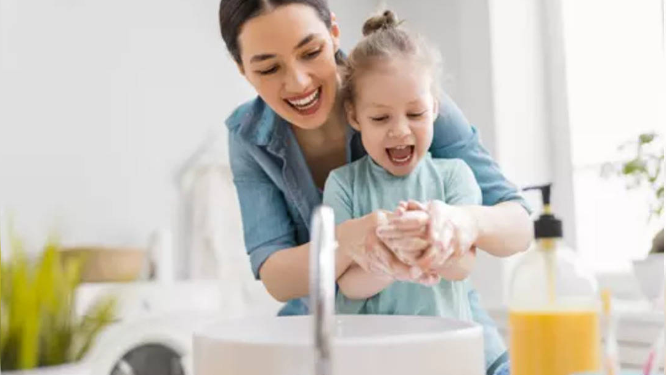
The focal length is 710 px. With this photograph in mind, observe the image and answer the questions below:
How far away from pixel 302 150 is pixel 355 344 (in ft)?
1.26

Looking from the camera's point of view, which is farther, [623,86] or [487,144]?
[623,86]

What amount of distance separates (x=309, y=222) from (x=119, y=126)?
41.3 inches

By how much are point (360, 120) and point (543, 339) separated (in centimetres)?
29

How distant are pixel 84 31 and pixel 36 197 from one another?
0.37m

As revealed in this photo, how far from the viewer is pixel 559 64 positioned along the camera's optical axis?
115cm

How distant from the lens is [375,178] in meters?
0.66

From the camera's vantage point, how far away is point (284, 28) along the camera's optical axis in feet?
2.05

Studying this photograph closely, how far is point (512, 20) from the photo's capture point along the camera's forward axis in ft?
3.72

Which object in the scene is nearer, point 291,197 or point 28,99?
point 291,197

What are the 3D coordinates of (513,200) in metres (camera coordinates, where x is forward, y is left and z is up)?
(0.68, -0.17, -0.01)

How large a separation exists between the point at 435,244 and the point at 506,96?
585 mm

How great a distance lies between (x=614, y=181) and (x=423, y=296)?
0.83 meters

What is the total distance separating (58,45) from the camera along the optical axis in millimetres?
1523

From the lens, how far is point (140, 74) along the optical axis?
1612mm

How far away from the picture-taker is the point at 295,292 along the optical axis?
69 centimetres

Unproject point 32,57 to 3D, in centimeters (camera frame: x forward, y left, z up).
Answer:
(149, 64, 28)

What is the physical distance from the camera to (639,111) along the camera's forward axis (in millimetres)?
1329

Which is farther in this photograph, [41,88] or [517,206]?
[41,88]

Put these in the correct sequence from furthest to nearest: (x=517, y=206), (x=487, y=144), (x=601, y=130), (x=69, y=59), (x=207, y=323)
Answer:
(x=69, y=59) > (x=601, y=130) > (x=487, y=144) > (x=517, y=206) > (x=207, y=323)

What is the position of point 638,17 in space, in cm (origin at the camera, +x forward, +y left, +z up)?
(135, -58, 32)

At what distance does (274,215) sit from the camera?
0.71m

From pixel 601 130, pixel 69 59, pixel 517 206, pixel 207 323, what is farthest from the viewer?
pixel 69 59
